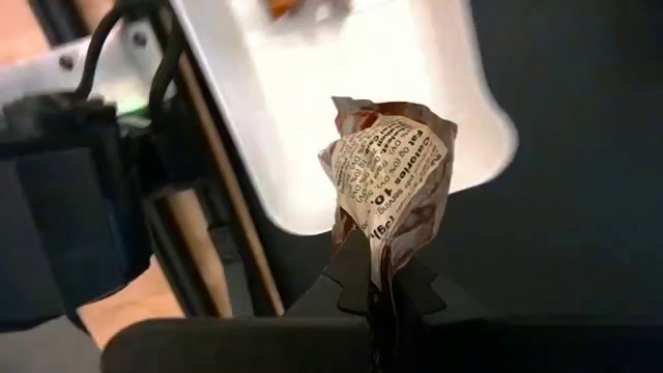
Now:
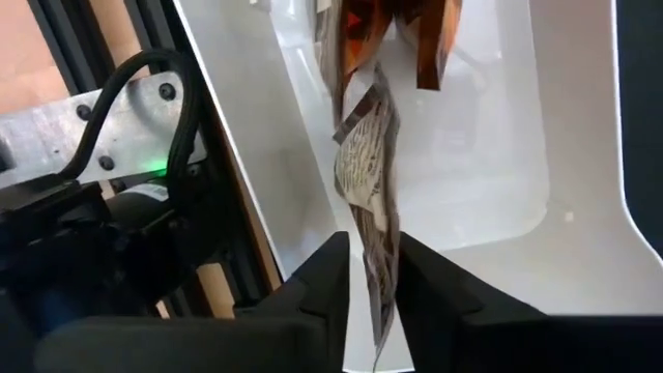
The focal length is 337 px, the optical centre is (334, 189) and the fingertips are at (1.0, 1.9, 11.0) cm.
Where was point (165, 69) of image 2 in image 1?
[136, 20]
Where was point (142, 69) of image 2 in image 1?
[117, 20]
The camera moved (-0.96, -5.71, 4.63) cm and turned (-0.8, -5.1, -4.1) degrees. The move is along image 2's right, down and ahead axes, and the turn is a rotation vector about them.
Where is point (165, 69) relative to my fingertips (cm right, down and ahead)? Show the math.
Same point in image 1: (136, 20)
Lens distortion: small
Without the rotation = (136, 20) rotated by (0.8, 5.1, 4.1) degrees = (185, 10)
Parallax in y = 10 - 69 = -59 px
Pixels from centre = 10 - 189 = -179 px
Depth = (focal length · move down - pixels from centre · move ahead) / parallax = (337 · (-5.71) - (-179) · 4.63) / (-59) = (-1924.27 - (-828.77)) / (-59) = -1095.5 / (-59) = 18.6 cm
Right of the camera ≈ -9.5 cm
Down from the camera ≈ -6.7 cm
From the fingertips = (right, down, depth) - fingertips = (-9.5, -6.7, 18.6) - (1.0, 1.9, 11.0) = (-10.5, -8.6, 7.6) cm
Between the fingers? no
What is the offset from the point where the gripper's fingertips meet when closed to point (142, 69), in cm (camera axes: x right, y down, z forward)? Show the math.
Same point in image 1: (117, 20)
Lens distortion: small
Without the rotation = (117, 20) rotated by (0.8, 5.1, 4.1) degrees = (168, 9)
Parallax in y = 9 - 69 = -60 px
Pixels from centre = 9 - 189 = -180 px
Depth = (focal length · move down - pixels from centre · move ahead) / parallax = (337 · (-5.71) - (-180) · 4.63) / (-60) = (-1924.27 - (-833.4)) / (-60) = -1090.87 / (-60) = 18.2 cm
Right of the camera ≈ -10.5 cm
Down from the camera ≈ -6.6 cm
From the fingertips = (right, down, depth) - fingertips = (-10.5, -6.6, 18.2) - (1.0, 1.9, 11.0) = (-11.5, -8.5, 7.2) cm
Between the fingers? no
